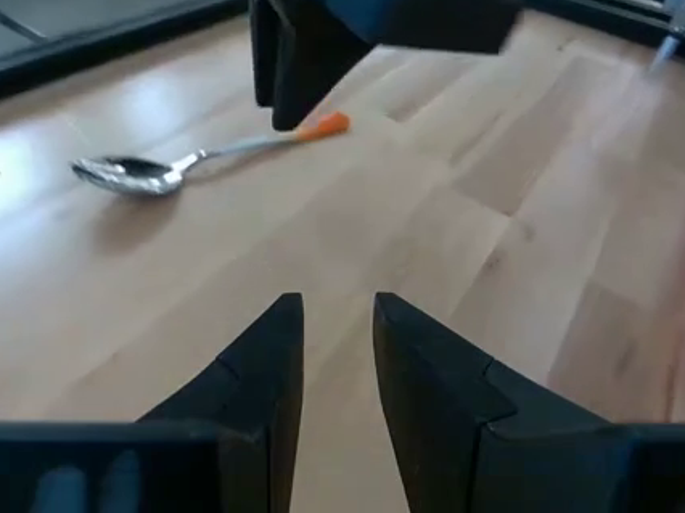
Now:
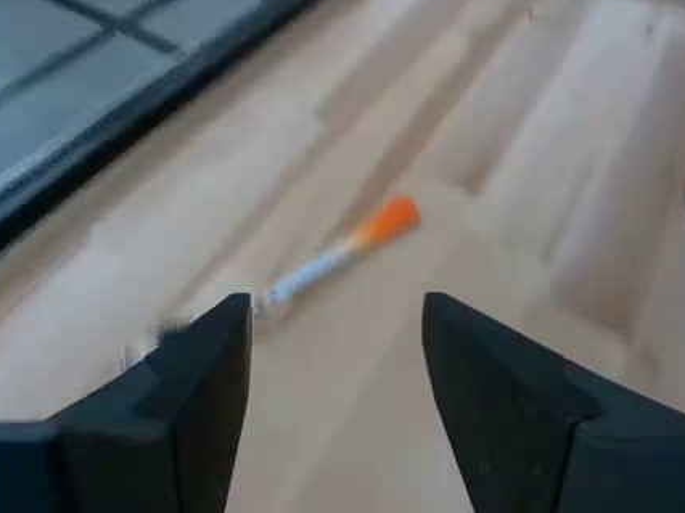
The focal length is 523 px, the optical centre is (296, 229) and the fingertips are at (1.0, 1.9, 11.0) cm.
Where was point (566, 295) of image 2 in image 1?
[467, 184]
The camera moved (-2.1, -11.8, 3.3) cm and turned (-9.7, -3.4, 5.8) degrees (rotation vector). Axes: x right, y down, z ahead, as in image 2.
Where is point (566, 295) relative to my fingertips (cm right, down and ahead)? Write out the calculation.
In image 1: (467, 184)
Lens distortion: small
Corrected for the turn = (467, 184) rotated by (9.7, 3.4, -5.8) degrees = (498, 71)
Disparity in y = 71 − 295 = -224 px
Pixels from centre = 71 − 229 = -158 px
Depth = (focal length × move down − pixels from centre × move ahead) / disparity = (523 × (-11.8) − (-158) × 3.3) / (-224) = (-6171.4 − (-521.4)) / (-224) = -5650 / (-224) = 25.2 cm
Right of the camera ≈ 13.2 cm
Down from the camera ≈ 3.2 cm
From the fingertips = (right, down, depth) − fingertips = (13.2, 3.2, 25.2) − (1.0, 1.9, 11.0) = (12.2, 1.3, 14.2) cm
Between the fingers? no
